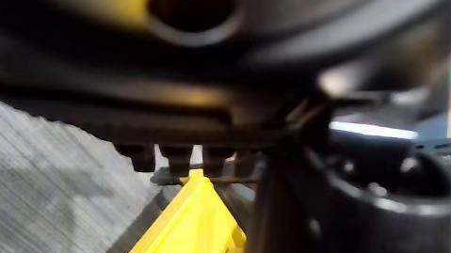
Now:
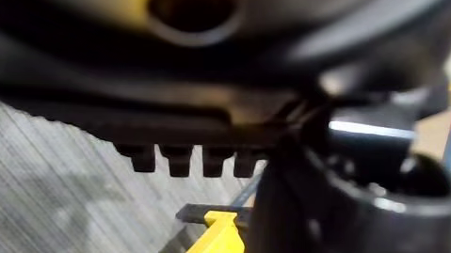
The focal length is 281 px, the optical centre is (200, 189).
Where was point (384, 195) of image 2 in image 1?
on the gripper
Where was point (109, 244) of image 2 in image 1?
[82, 213]
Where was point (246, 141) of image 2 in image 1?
on the gripper
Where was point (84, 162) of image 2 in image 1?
[41, 128]
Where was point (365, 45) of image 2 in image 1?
on the gripper
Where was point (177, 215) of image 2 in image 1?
[152, 179]
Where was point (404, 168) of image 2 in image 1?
on the gripper
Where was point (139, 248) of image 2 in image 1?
[116, 216]
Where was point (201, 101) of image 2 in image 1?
on the gripper
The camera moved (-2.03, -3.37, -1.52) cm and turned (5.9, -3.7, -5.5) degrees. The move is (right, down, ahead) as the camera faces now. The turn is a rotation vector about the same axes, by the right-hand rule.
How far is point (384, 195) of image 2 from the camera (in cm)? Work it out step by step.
Match in image 1: it moves with the camera, so can't triangulate
Depth by eye: about 4.5 cm
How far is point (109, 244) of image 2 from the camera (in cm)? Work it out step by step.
Match in image 1: (82, 213)
Lens distortion: small
With the camera's turn undone = (82, 213) rotated by (-5.9, 3.7, 5.5) degrees = (98, 231)
Disparity in y = 231 - 244 = -13 px
Pixels from centre = 231 - 189 = 42 px
Depth = (focal length * move down - pixels from centre * move ahead) / disparity = (281 * (-3.37) - 42 * (-1.52)) / (-13) = (-946.97 - (-63.84)) / (-13) = -883.13 / (-13) = 67.9 cm
